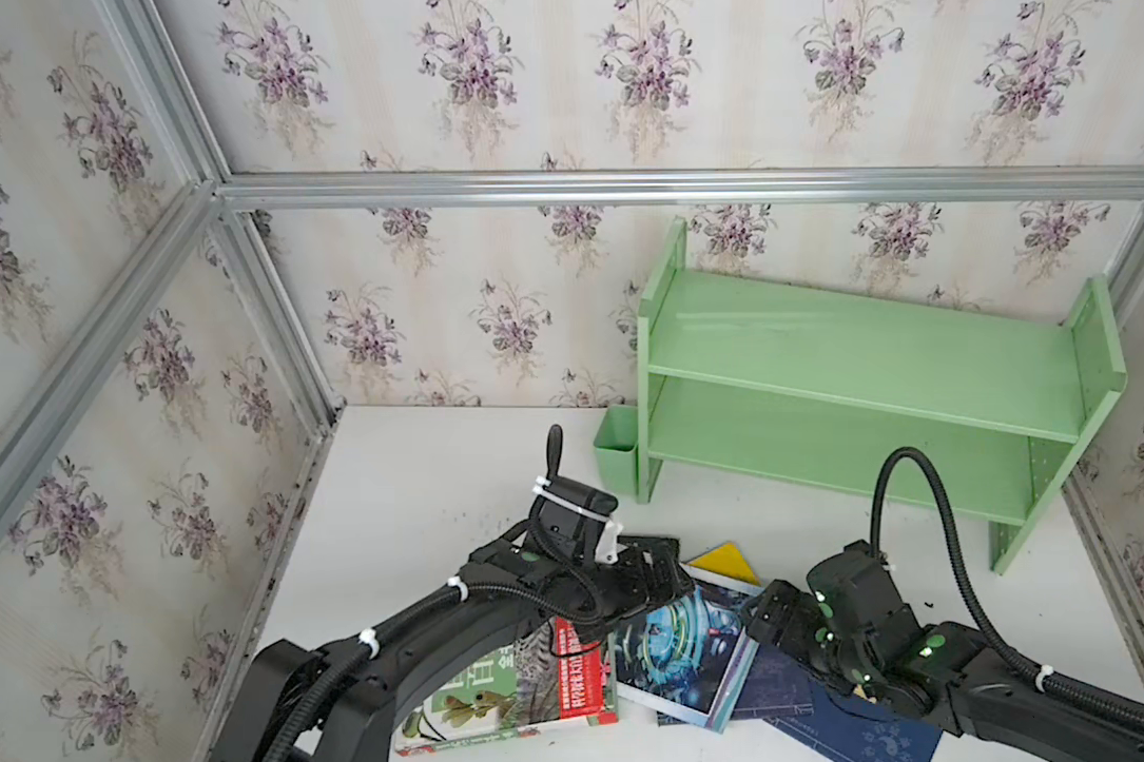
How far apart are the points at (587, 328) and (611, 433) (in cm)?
17.4
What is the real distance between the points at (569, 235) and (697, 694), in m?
0.652
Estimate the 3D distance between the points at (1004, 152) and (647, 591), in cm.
73.4
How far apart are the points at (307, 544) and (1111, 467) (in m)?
1.182
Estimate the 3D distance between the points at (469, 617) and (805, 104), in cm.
75.9
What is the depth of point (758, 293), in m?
1.026
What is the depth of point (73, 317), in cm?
76.0
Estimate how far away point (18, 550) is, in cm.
69.3
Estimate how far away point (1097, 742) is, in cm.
50.3
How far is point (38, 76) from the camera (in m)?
0.725
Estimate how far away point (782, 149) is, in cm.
99.8
